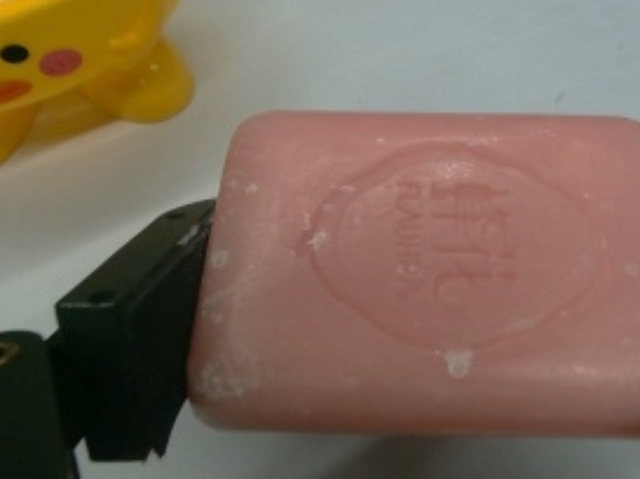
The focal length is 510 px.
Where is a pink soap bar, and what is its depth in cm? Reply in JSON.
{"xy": [451, 292], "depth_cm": 7.3}
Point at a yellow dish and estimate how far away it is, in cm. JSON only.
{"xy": [10, 41], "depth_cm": 11.5}
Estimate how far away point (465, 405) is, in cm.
6.7
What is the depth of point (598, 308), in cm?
7.2
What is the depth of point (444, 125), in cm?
8.5
